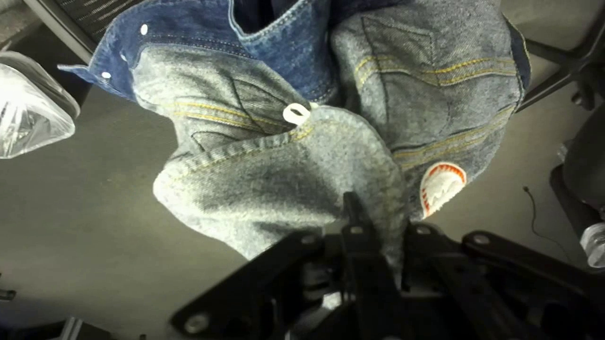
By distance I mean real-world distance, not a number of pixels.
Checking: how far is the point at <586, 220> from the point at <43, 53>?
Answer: ~7.5ft
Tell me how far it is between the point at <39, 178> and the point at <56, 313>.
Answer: ~6.7ft
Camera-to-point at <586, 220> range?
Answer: ~5.4ft
